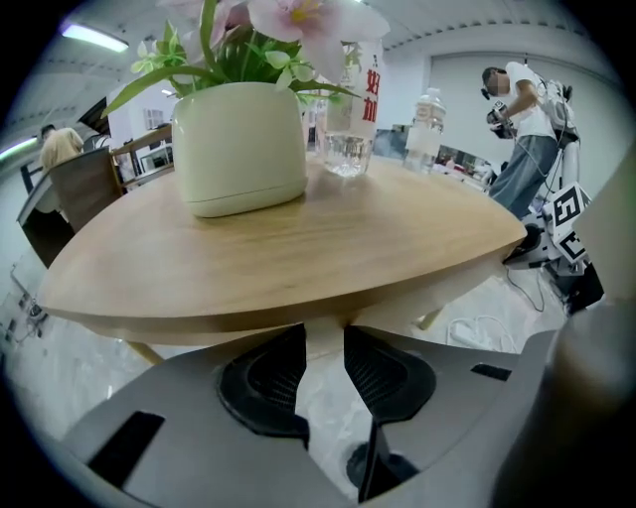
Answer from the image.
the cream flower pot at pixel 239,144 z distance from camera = 6.4 cm
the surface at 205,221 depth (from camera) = 8.1 cm
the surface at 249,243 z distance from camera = 6.6 cm
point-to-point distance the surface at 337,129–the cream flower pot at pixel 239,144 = 12.8 cm
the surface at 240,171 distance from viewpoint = 7.2 cm
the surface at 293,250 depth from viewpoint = 6.4 cm
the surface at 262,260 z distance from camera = 5.9 cm
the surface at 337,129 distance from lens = 14.1 cm
